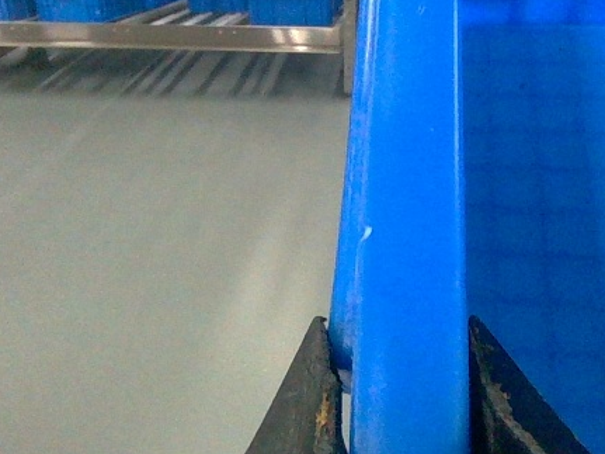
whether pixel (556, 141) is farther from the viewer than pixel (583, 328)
Yes.

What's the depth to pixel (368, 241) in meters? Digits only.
0.083

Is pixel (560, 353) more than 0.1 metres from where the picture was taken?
Yes.

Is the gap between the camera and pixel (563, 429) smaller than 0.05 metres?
No.

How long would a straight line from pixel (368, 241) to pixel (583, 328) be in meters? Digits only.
0.176

